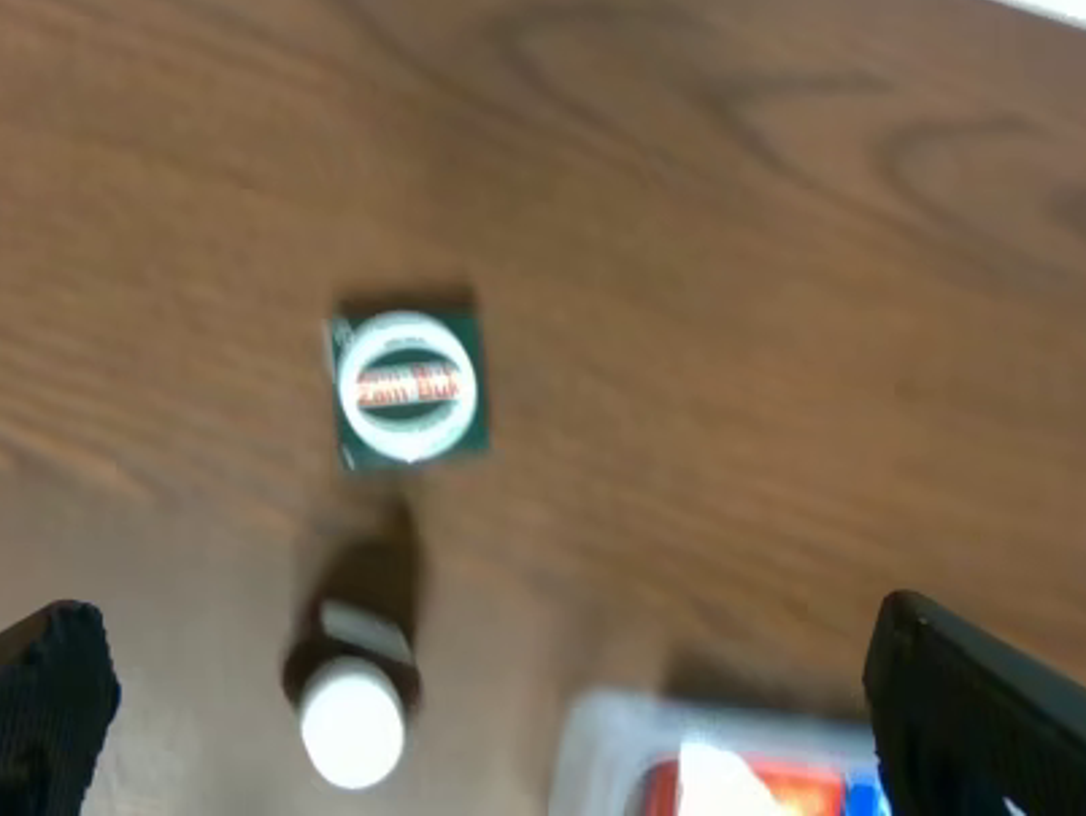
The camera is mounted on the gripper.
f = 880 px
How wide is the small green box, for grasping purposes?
63 mm
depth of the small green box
373 mm
